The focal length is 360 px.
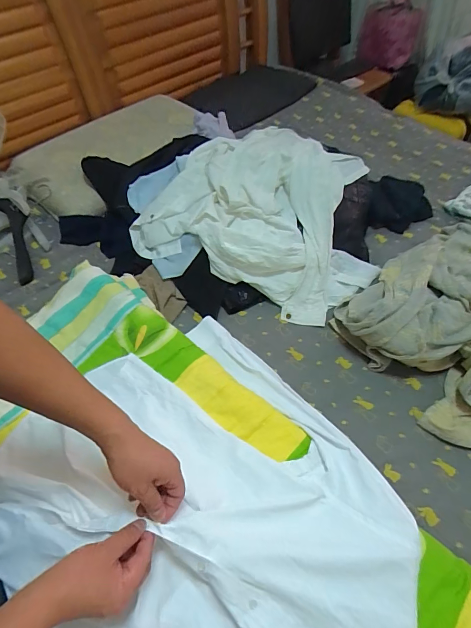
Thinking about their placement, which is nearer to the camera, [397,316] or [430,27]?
[397,316]

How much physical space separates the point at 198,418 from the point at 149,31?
194.3 centimetres

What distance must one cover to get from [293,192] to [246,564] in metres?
0.860

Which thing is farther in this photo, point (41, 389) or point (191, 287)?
point (191, 287)

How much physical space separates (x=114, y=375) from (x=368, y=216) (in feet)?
2.771

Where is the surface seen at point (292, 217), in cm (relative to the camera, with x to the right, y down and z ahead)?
(15.5, -26.5, 97.5)

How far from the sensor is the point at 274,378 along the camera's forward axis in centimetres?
77.3

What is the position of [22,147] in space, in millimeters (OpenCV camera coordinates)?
(-820, -638, 1385)

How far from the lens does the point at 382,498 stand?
1.812 feet

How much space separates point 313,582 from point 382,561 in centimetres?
10.0

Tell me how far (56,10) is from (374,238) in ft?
4.598

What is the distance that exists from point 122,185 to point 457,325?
1.034 metres

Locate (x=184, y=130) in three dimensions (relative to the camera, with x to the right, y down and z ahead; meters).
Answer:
(-0.203, -0.722, 1.416)

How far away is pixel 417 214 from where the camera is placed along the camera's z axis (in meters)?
1.139

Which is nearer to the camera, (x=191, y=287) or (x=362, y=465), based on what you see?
(x=362, y=465)

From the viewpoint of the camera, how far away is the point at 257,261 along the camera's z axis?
2.944 ft

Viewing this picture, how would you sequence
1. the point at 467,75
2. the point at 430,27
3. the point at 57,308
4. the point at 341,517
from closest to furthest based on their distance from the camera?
the point at 341,517 → the point at 57,308 → the point at 467,75 → the point at 430,27

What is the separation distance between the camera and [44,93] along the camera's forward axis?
4.985 feet

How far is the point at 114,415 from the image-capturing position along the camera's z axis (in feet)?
1.364

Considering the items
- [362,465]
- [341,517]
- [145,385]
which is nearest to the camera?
[341,517]

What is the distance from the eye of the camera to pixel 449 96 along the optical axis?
1669 millimetres

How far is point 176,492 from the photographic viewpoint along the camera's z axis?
458mm

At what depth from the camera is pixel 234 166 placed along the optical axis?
102.5 cm
